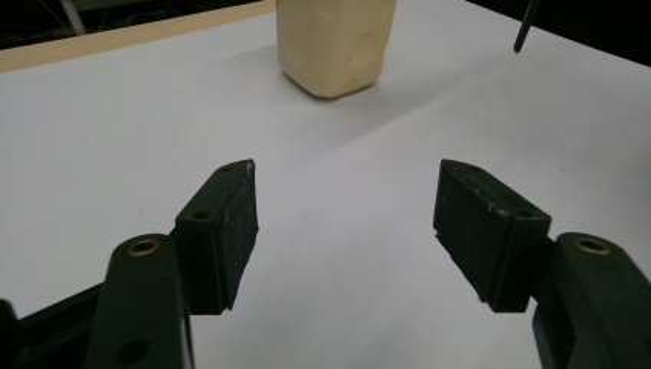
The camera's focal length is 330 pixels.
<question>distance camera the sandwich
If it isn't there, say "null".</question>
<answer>null</answer>
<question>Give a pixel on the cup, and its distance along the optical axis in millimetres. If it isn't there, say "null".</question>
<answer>(335, 42), 258 millimetres</answer>
